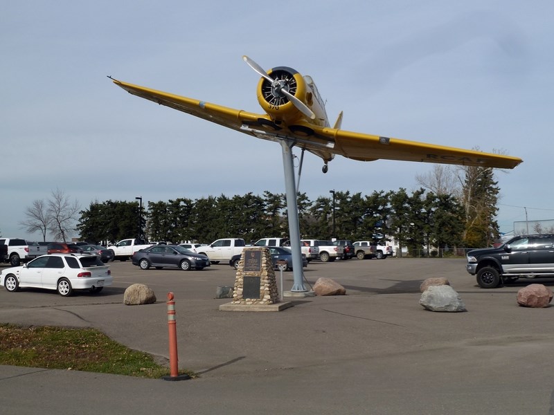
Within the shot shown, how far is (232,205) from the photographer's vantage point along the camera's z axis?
6338cm

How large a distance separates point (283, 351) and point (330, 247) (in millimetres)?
37288

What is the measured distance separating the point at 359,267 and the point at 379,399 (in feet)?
102

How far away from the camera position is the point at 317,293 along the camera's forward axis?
18.4 meters

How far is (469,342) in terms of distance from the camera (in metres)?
10.4

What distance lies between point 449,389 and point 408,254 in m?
53.9

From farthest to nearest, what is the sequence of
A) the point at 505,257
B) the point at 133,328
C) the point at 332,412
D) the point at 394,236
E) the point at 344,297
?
1. the point at 394,236
2. the point at 505,257
3. the point at 344,297
4. the point at 133,328
5. the point at 332,412

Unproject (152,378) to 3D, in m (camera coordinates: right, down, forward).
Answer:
(-1.80, 2.48, 8.17)

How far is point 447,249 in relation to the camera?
57562 mm

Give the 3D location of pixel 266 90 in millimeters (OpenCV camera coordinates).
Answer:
(-315, -3660, 17688)

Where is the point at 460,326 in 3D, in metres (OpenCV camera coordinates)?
(3.90, 2.54, 11.98)

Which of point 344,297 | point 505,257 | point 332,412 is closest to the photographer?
point 332,412

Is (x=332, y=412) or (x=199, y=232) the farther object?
(x=199, y=232)

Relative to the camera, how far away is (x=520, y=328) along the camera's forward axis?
11820 mm

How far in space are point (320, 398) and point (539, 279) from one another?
1995cm

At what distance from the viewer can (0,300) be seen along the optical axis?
18.3m

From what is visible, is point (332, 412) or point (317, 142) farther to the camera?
point (317, 142)

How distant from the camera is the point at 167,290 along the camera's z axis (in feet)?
72.4

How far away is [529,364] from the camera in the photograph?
27.4 ft

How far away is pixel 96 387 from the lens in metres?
7.66

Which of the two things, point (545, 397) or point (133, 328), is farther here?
point (133, 328)

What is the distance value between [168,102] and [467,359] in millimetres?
14543

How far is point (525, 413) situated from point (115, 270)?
101 feet
